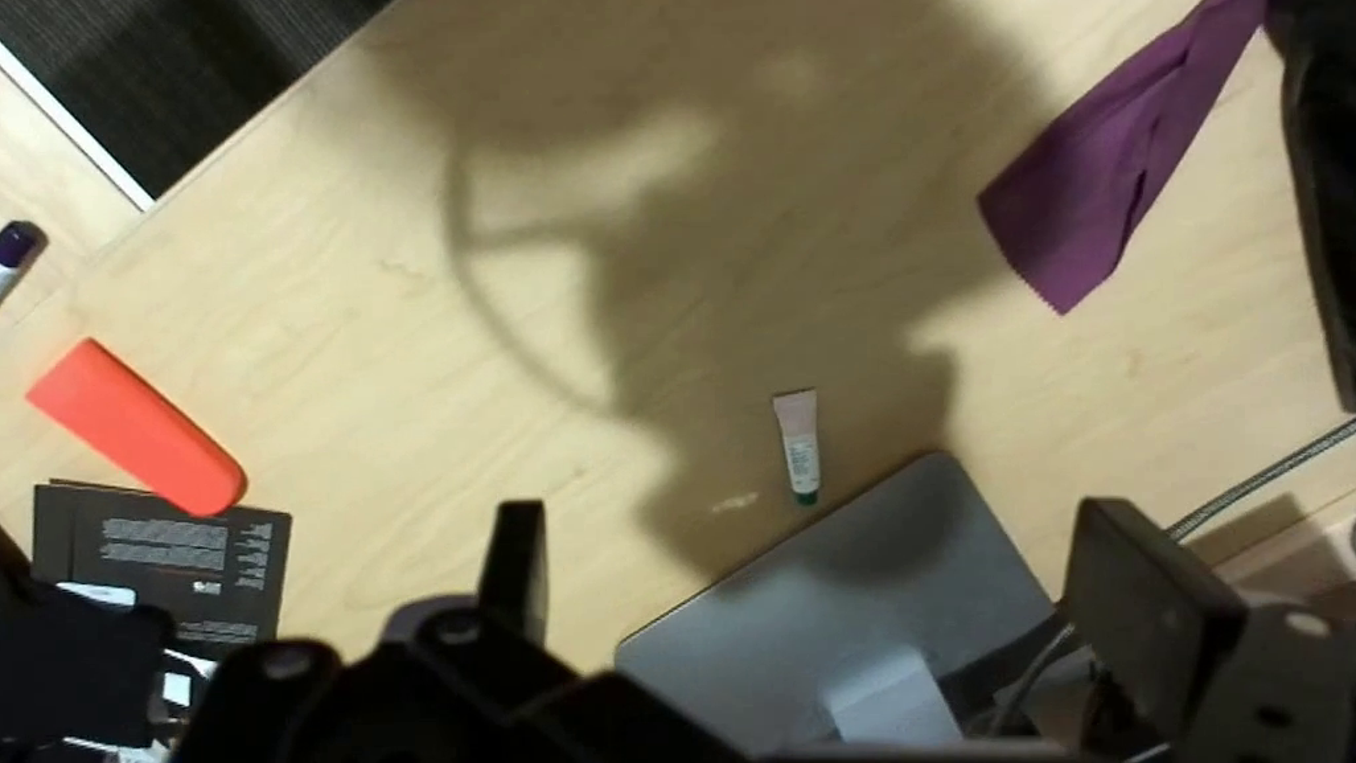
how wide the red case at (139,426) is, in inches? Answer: 1.7 inches
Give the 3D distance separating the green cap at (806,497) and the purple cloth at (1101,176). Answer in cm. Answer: 22.4 centimeters
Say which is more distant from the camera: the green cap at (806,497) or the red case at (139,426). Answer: The green cap
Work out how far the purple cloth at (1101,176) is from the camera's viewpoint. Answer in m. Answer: 0.476 meters
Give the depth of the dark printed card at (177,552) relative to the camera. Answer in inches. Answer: 20.9 inches
